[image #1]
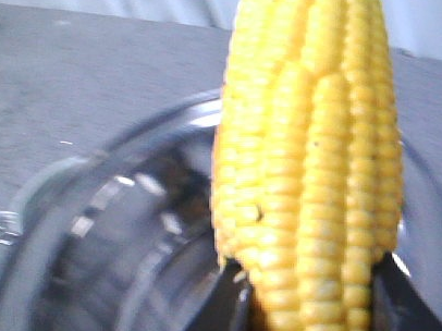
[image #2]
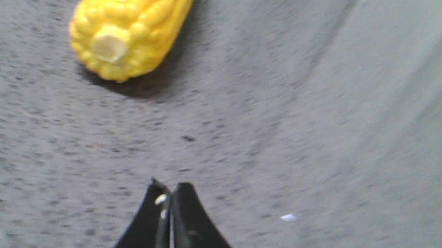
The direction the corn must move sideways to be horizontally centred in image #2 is right.
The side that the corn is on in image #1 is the right.
